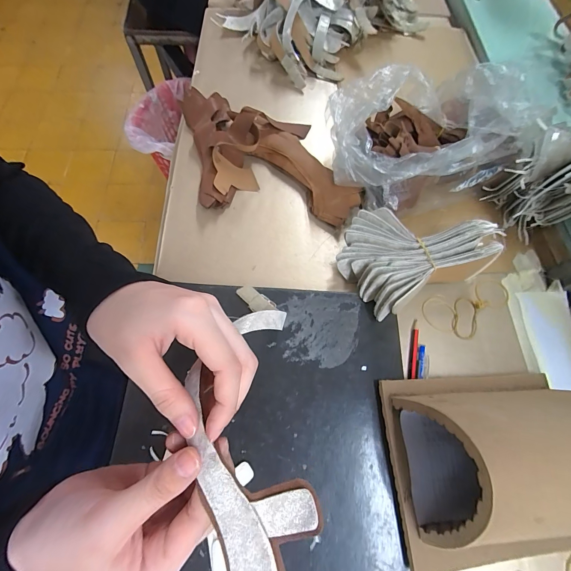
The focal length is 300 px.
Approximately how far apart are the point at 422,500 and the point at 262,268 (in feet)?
0.986

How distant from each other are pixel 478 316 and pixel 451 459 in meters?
0.179

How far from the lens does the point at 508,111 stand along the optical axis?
0.388m

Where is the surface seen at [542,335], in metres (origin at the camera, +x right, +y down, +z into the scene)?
(0.318, 0.062, 0.374)

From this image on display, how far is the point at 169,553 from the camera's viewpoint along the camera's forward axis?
0.161 metres

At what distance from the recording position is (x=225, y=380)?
17.1cm

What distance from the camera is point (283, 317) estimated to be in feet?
1.024

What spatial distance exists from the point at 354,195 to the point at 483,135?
0.632 feet

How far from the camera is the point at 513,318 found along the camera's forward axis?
0.388 m

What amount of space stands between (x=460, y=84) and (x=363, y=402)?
0.435m

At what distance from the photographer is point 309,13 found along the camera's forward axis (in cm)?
53.5

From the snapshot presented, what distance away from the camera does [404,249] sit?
1.193 ft

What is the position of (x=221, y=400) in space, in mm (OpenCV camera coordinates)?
(-36, 65, 169)

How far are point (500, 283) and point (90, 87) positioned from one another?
1.859 m

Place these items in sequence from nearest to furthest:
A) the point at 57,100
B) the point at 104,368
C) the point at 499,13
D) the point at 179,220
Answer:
the point at 104,368, the point at 179,220, the point at 499,13, the point at 57,100

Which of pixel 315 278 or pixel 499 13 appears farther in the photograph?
pixel 499 13

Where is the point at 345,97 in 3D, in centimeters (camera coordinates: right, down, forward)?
(8.0, -25.0, 40.1)

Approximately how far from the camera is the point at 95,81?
1.455 metres

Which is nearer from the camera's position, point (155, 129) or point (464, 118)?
point (464, 118)

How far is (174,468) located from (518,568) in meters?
0.354

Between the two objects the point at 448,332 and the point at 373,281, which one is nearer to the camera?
the point at 373,281

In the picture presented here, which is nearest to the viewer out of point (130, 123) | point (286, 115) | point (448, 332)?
point (448, 332)

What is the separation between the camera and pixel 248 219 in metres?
0.430
